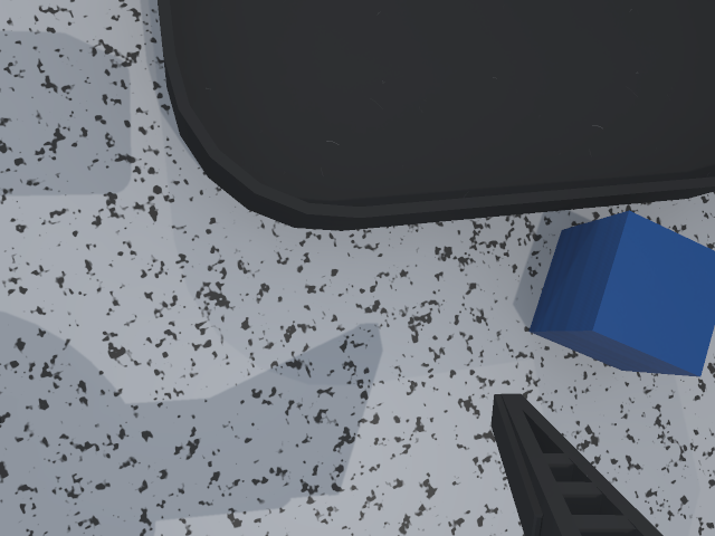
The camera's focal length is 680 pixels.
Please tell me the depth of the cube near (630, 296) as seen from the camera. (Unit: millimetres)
165 mm
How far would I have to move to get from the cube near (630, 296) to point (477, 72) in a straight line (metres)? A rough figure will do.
0.08 m
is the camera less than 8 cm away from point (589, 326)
No
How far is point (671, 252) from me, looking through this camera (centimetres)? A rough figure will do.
17 cm
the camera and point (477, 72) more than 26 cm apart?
No
